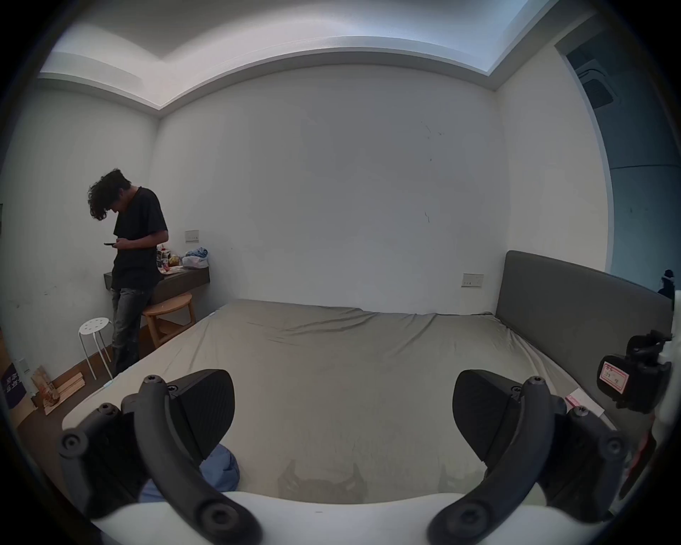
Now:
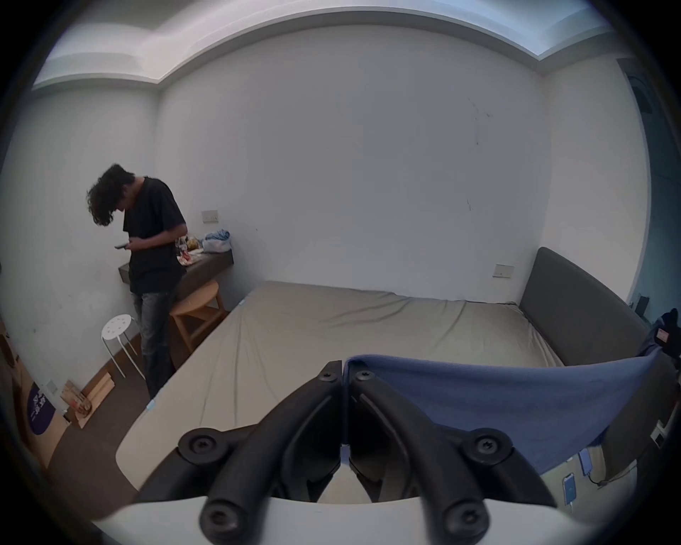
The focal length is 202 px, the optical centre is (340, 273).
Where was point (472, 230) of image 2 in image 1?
[434, 241]
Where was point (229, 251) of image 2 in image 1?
[206, 269]
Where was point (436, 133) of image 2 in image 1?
[393, 154]
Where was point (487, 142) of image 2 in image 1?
[442, 157]
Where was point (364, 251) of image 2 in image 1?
[329, 267]
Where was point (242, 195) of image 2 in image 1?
[221, 215]
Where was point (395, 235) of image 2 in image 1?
[358, 250]
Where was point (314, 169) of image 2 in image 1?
[284, 191]
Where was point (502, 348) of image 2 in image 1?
[477, 351]
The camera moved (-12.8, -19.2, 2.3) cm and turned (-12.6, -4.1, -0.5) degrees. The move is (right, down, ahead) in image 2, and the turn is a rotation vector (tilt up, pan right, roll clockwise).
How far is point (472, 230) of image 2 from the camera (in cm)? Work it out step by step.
Match in image 1: (434, 241)
Lens distortion: too large to triangulate
Depth by eye ≈ 108.1 cm
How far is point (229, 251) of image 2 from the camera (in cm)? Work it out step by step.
Match in image 1: (206, 269)
Lens distortion: too large to triangulate
Depth by eye ≈ 137.5 cm
